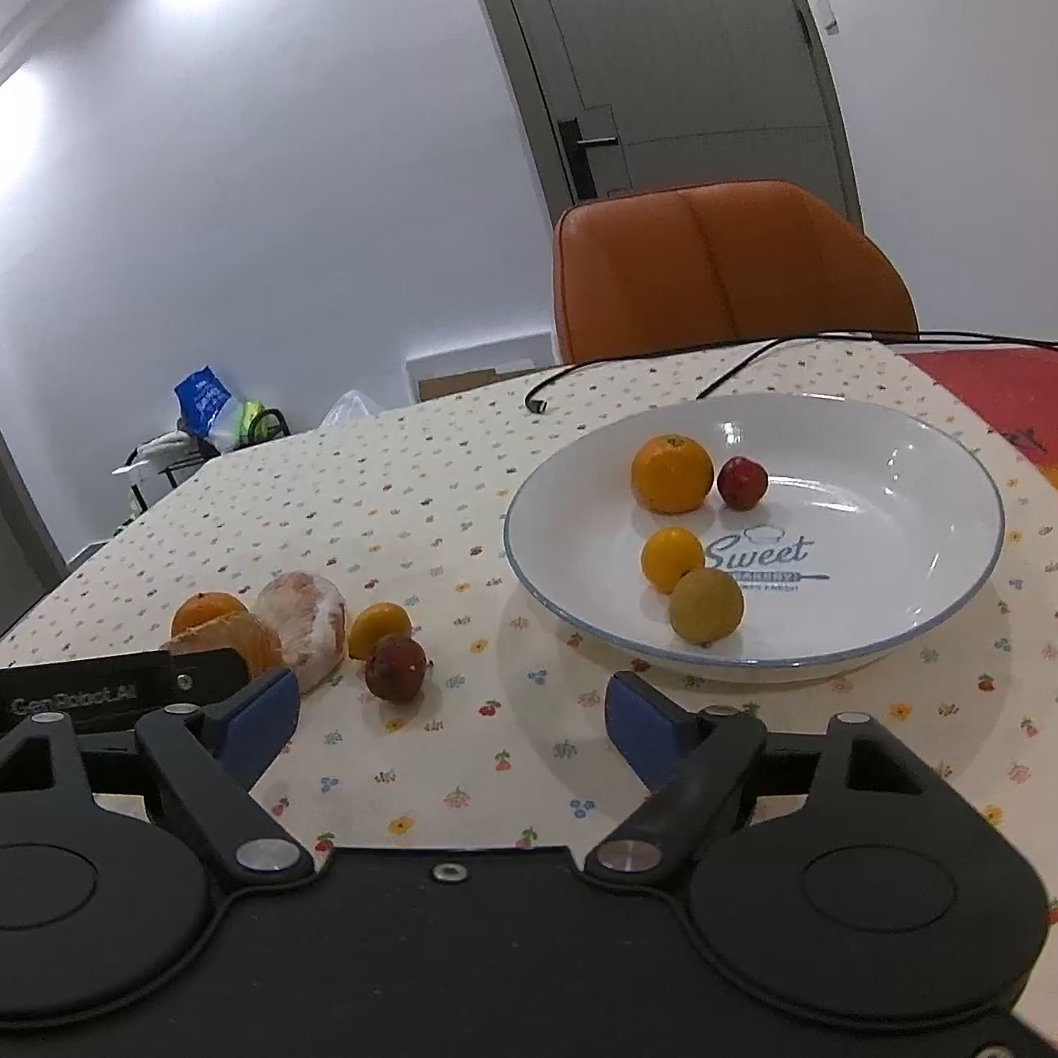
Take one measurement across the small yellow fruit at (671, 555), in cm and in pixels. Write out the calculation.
Actual span ~ 2.6 cm
Opposite edges: (645, 578), (695, 535)
Apparent span = sqrt((695 - 645)**2 + (578 - 535)**2) = 66 px
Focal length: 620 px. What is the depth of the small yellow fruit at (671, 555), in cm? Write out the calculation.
Depth = focal length * actual span / apparent span = 620 * 2.6 / 66 = 24.4 cm
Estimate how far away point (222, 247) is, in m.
1.750
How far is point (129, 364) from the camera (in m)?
2.048
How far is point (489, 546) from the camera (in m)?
0.318
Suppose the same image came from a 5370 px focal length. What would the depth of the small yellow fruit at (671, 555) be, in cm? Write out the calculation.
Depth = focal length * actual span / apparent span = 5370 * 2.6 / 66 = 211.5 cm
